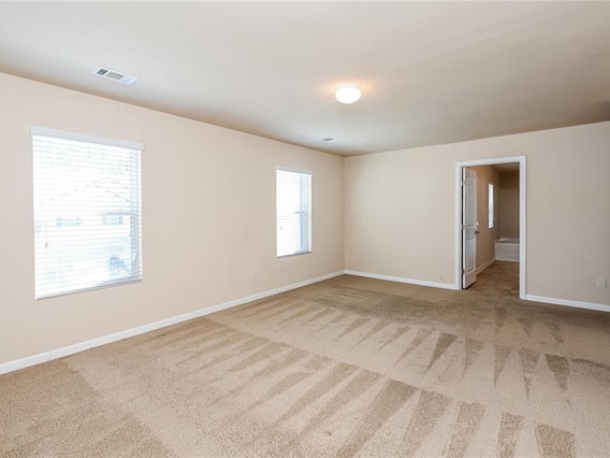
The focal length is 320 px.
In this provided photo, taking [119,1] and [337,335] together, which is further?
[337,335]

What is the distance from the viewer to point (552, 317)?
159 inches

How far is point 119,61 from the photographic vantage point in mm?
2457

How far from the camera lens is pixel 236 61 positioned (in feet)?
8.15

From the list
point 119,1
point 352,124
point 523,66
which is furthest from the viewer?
point 352,124

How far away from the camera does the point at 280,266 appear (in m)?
5.37

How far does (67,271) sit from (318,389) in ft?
8.44

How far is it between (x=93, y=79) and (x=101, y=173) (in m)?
0.92

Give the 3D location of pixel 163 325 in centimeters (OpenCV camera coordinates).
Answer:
(-165, 112, 376)

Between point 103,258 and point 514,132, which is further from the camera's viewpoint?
point 514,132

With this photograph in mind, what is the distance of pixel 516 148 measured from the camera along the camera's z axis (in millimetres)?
4900

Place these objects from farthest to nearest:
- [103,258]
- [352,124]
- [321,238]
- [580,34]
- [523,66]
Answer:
[321,238], [352,124], [103,258], [523,66], [580,34]

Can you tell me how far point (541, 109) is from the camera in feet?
12.1

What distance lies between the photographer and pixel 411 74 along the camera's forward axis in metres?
2.74

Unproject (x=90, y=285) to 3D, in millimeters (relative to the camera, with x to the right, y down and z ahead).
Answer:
(-2146, 564, 3218)

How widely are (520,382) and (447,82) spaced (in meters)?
2.54

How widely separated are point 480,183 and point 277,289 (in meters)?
4.99

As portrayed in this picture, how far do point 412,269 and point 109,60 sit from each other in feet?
17.6

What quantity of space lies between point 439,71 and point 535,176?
3.10m

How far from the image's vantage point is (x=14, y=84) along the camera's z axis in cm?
271

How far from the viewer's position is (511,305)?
15.0 ft

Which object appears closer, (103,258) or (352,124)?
(103,258)

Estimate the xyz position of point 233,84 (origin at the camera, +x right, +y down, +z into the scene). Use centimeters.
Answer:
(-65, -130, 292)
